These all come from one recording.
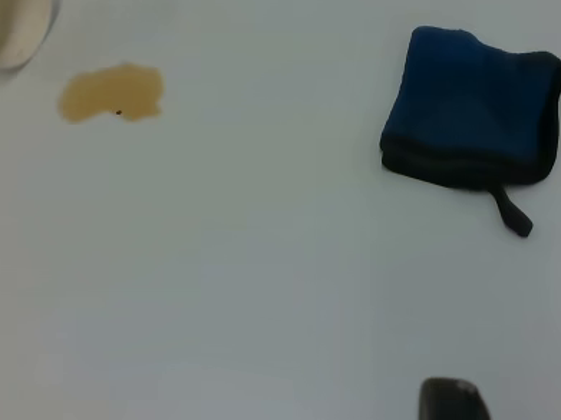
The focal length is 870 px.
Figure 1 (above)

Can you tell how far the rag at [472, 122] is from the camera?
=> 54.2 cm
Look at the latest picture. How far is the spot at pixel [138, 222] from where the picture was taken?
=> 54.2 cm
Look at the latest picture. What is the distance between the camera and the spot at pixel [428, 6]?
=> 62.6 cm
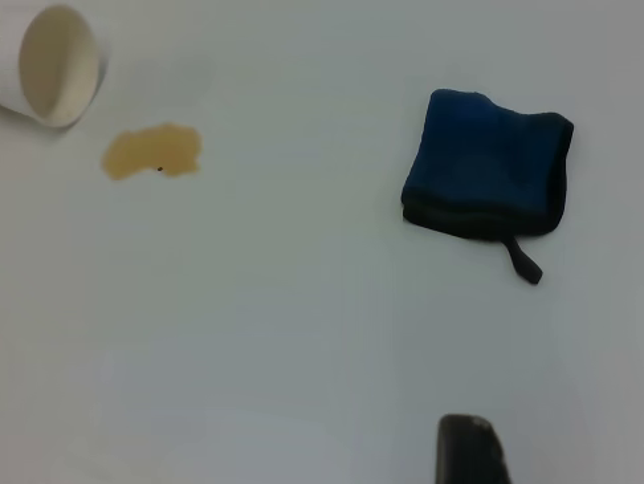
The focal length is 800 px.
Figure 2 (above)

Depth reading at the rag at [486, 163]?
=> 55.3 cm
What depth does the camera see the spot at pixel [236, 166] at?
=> 58.8 cm
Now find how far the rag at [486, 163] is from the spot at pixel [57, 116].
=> 32.5 cm
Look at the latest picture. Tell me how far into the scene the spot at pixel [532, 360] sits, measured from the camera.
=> 49.2 cm
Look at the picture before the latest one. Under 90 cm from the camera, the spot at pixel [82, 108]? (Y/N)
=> Y
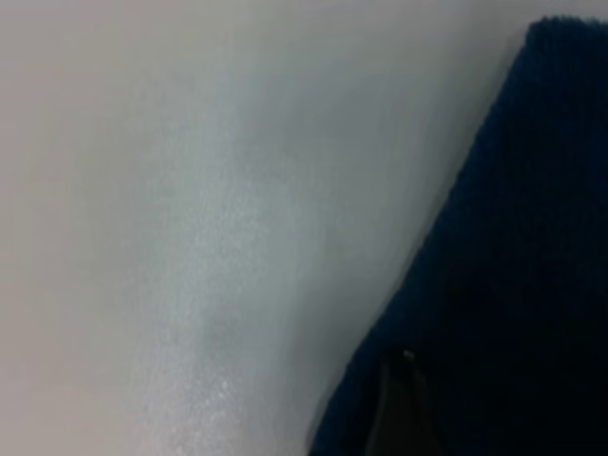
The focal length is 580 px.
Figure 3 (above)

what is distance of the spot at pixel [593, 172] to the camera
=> 11.2 cm
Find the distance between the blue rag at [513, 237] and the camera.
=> 11.5 cm
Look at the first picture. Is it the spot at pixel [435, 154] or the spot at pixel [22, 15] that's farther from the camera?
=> the spot at pixel [22, 15]
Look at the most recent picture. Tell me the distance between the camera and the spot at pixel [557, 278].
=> 11.5 cm
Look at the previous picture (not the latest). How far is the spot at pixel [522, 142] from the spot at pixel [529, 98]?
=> 6.3 cm
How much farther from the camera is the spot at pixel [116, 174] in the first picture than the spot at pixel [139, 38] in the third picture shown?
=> 44.9 cm
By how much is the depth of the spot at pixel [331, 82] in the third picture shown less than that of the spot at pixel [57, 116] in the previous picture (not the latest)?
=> 50.4 cm
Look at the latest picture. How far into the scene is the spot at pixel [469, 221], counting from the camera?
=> 11.7 cm
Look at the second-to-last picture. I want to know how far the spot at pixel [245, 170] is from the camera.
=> 58.5 cm
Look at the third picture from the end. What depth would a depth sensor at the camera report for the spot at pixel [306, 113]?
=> 58.0 cm
